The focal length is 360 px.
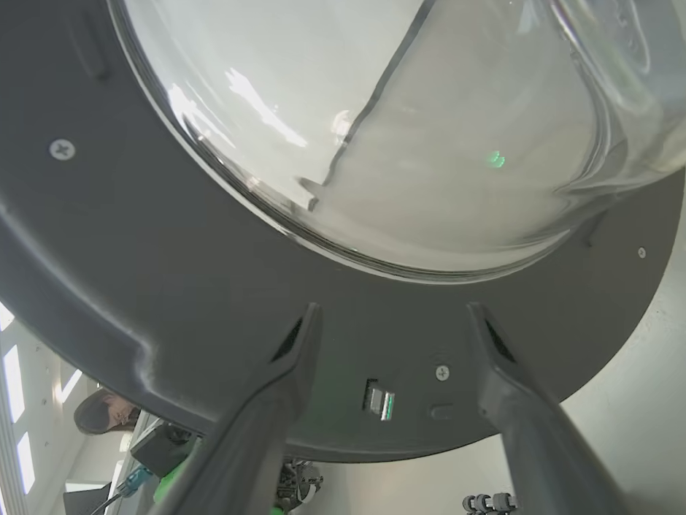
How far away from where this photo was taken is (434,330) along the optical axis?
0.164 meters

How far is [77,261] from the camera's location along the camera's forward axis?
0.466 feet

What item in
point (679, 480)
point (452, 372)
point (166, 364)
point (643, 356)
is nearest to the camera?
point (166, 364)

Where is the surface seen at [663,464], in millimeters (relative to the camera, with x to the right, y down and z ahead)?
(395, 257, 388)

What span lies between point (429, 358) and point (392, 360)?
0.73 inches

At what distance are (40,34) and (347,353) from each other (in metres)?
0.168

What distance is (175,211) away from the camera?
144 millimetres

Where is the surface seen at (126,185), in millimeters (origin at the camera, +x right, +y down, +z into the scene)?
(-83, -28, 146)

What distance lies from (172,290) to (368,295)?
7.8 cm

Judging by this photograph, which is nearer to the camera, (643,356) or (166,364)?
(166,364)

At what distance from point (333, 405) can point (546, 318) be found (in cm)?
13.1

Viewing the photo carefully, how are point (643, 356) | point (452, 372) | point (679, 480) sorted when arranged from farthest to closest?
1. point (643, 356)
2. point (679, 480)
3. point (452, 372)

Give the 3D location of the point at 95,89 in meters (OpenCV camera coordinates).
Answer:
(-0.094, -0.064, 0.144)

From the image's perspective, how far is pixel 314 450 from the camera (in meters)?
0.147

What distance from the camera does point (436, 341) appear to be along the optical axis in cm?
16.3

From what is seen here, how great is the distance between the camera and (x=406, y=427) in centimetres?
15.2

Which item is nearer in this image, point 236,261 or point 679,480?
point 236,261

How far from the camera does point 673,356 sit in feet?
1.347

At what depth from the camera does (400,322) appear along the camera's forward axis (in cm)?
16.0

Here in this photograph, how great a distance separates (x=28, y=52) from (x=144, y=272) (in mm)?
88

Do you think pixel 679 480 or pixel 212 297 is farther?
pixel 679 480

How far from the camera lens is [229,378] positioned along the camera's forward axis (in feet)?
0.448

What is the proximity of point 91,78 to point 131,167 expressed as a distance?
3.7 cm
